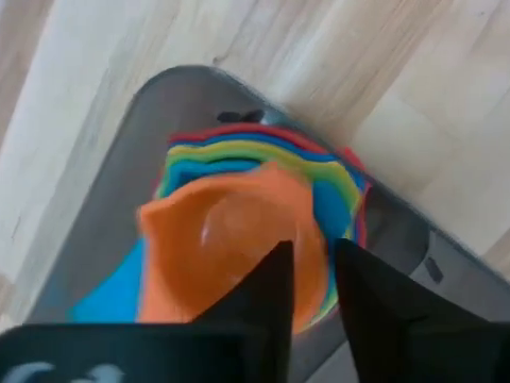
please estimate depth for the orange cup at (224, 245)
No need to be exact.
5 inches
Current distance from fingertips to the dark grey basket at (150, 138)? No need to be exact.
5 inches
Side of the orange cup at (224, 245) with respect to the end effector: left or right?
Left
